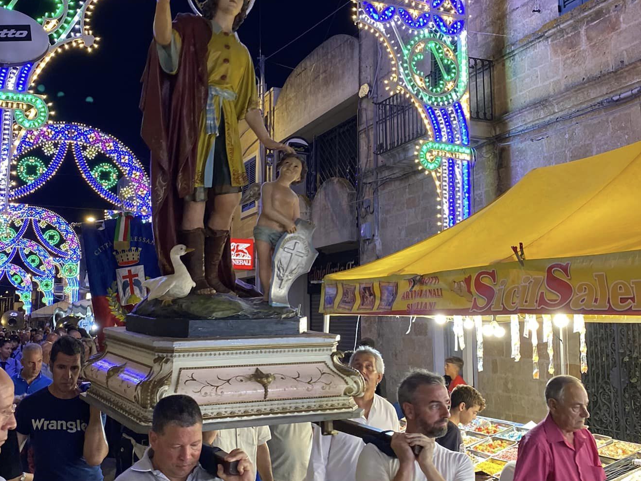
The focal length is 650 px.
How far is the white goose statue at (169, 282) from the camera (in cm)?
284.2
